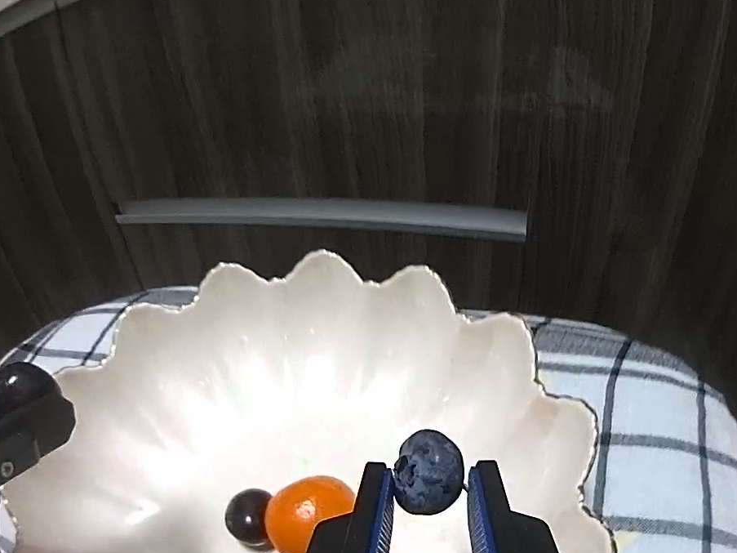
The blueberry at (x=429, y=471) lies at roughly 12 cm from the camera.
